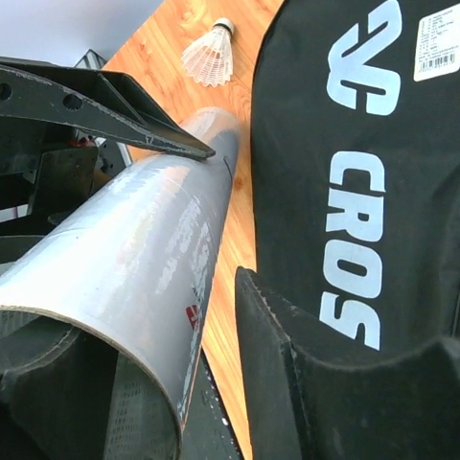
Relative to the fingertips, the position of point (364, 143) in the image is higher.
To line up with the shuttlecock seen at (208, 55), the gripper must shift right.
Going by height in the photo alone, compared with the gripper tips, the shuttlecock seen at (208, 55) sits higher.
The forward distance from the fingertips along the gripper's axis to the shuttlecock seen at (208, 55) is 39 centimeters.
